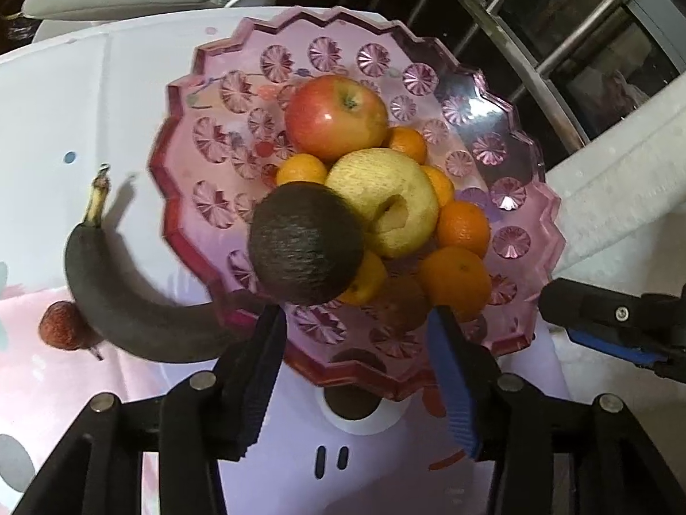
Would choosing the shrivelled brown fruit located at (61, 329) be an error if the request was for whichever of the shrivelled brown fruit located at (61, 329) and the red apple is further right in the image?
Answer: yes
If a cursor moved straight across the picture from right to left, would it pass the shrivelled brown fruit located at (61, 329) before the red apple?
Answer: no
